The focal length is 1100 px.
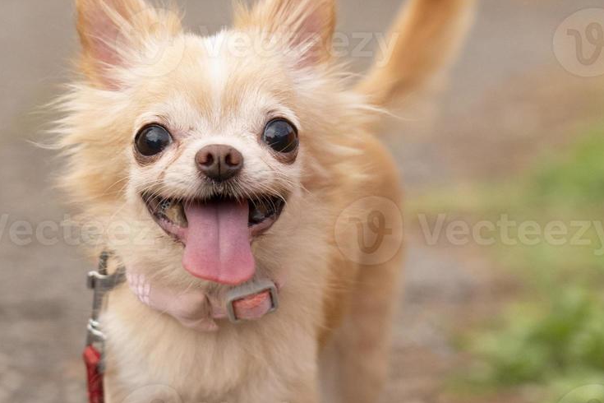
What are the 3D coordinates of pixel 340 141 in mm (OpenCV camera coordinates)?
(103, -161, 3038)

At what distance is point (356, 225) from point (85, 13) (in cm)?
106

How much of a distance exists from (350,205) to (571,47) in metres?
8.34

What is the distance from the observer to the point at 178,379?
110 inches

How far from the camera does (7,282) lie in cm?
569

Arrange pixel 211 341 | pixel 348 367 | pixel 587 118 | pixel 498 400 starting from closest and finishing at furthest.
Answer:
pixel 211 341 → pixel 348 367 → pixel 498 400 → pixel 587 118

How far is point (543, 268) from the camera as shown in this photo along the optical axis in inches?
242

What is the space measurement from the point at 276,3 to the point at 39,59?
7.05m

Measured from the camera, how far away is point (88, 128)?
2.93 m

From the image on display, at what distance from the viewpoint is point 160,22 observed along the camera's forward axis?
9.95 feet

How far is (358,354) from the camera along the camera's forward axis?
3.59m

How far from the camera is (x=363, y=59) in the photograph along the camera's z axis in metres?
9.71

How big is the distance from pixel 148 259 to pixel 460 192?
15.7 ft

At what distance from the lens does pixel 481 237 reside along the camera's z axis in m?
6.76

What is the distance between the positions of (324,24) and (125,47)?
55 cm

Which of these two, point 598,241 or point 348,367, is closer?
point 348,367

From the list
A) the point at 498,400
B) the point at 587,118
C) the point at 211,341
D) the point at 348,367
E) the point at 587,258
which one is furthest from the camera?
the point at 587,118

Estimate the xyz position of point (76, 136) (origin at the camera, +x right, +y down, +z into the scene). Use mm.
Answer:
(-610, -175, 2953)

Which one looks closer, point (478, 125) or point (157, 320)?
point (157, 320)

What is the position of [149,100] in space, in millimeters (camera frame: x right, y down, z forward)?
(-386, -255, 2784)

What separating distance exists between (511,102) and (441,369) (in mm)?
4952

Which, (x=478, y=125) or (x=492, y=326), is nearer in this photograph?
(x=492, y=326)

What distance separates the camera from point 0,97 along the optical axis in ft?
28.8
